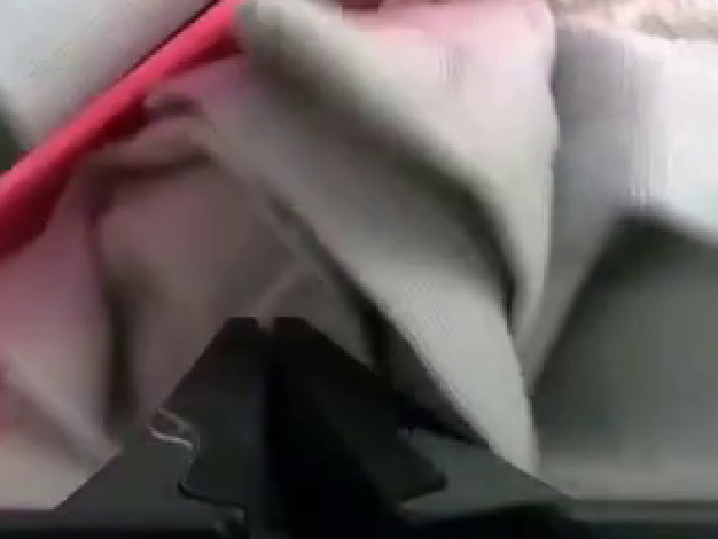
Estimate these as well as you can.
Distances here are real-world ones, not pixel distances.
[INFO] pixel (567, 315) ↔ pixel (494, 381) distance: 0.017 metres
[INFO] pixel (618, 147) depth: 0.093 metres
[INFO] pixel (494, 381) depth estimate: 0.085 metres
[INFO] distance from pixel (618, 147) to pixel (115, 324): 0.071 metres
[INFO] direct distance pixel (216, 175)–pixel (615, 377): 0.056 metres
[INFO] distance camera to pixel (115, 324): 0.108 metres
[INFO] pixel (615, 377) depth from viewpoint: 0.095 metres
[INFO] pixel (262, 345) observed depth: 0.095 metres
